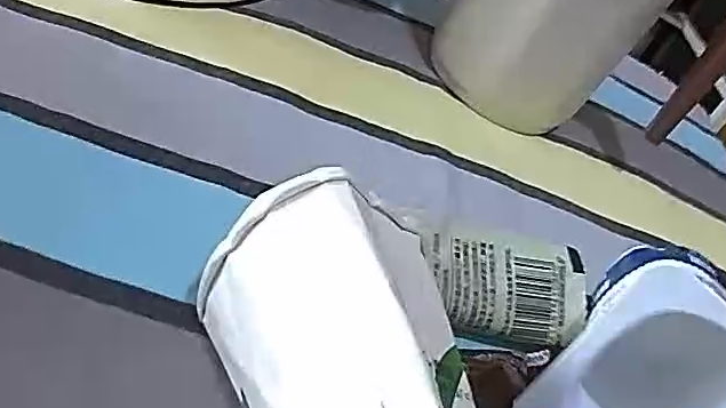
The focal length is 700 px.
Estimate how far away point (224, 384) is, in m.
0.16
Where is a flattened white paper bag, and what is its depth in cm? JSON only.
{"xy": [363, 393], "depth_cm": 12.5}
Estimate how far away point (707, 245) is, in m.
0.32
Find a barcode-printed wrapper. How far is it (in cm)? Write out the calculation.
Pixel: (505, 285)
Opposite edges: (473, 340), (497, 230)
Size in pixels = sqrt((497 - 473)^2 + (340 - 230)^2) = 113 px
Actual size: about 3.0 cm
Depth = focal length * actual size / size in pixels = 700 * 3.0 / 113 = 18.6 cm
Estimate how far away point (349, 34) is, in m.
0.29
